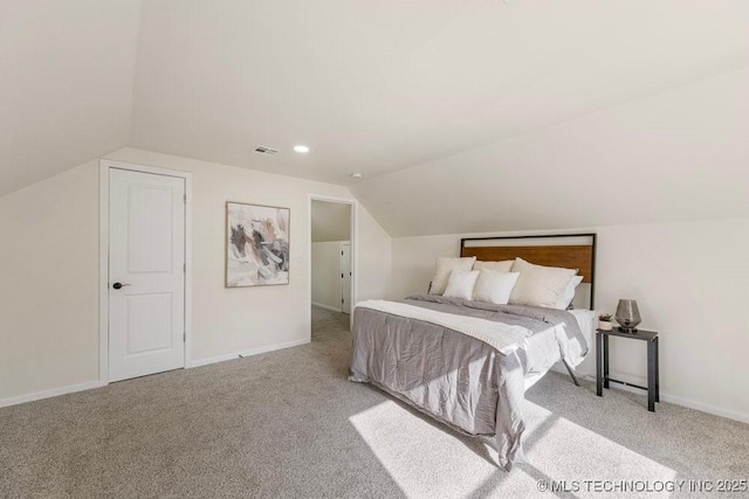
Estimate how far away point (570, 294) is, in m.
3.082
